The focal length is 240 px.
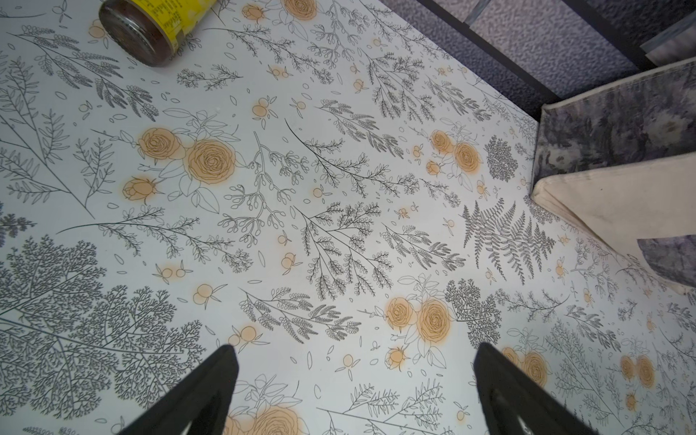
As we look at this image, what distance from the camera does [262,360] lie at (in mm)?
198

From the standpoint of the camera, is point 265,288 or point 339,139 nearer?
point 265,288

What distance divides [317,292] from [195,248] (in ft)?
0.349

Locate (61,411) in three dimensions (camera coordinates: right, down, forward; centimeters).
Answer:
(-18.6, 11.7, 15.6)

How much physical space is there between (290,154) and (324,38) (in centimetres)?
14.3

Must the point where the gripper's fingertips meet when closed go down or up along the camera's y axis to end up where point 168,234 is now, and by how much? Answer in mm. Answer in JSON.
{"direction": "up", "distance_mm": 37}

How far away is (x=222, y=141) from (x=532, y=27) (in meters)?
0.383

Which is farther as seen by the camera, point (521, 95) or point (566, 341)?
point (521, 95)

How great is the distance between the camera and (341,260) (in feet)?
0.774

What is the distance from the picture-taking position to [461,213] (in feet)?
0.967

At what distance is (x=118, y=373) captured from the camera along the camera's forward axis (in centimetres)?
16.9

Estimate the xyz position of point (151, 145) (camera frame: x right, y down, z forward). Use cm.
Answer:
(-16.5, -5.5, 20.2)

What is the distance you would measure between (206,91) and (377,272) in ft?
0.748

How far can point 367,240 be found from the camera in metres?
0.249

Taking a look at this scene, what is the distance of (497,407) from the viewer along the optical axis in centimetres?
7.9

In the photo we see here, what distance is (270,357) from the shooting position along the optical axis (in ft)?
0.658

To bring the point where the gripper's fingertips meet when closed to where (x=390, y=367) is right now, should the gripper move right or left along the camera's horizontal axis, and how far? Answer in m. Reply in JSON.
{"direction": "right", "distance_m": 0.037}

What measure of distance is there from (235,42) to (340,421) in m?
0.344

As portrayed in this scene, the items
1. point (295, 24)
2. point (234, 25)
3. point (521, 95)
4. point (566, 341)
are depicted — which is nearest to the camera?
point (234, 25)

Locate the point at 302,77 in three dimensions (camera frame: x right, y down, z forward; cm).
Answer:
(-5.2, -13.8, 26.0)

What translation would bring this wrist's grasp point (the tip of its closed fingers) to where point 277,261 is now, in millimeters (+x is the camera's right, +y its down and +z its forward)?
(-65, -13, 122)

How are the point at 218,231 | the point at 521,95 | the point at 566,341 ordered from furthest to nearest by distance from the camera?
the point at 521,95
the point at 566,341
the point at 218,231

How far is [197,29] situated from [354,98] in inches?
6.37

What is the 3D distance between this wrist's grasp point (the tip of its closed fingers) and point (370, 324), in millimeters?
146

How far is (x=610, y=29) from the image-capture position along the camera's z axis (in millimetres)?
280

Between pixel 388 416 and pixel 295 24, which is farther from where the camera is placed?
pixel 295 24

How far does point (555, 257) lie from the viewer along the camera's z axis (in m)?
0.333
